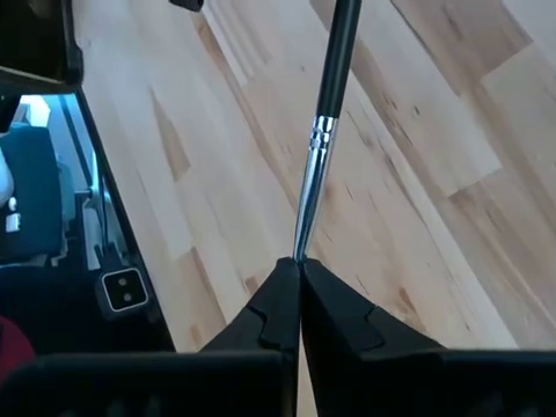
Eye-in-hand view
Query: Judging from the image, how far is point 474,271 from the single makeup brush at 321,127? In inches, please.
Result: The estimated distance from the single makeup brush at 321,127 to point 474,271 is 7 in.
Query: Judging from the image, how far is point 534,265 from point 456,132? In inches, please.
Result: The estimated distance from point 456,132 to point 534,265 is 3 in.
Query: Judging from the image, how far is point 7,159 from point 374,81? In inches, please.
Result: The estimated distance from point 374,81 to point 7,159 is 68 in.
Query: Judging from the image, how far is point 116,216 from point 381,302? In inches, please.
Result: The estimated distance from point 381,302 to point 116,216 is 13 in.
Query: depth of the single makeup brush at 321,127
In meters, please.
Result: The single makeup brush at 321,127 is at a depth of 0.10 m.
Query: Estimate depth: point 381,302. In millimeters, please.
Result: From the viewpoint of this photo, point 381,302 is 262 mm away.
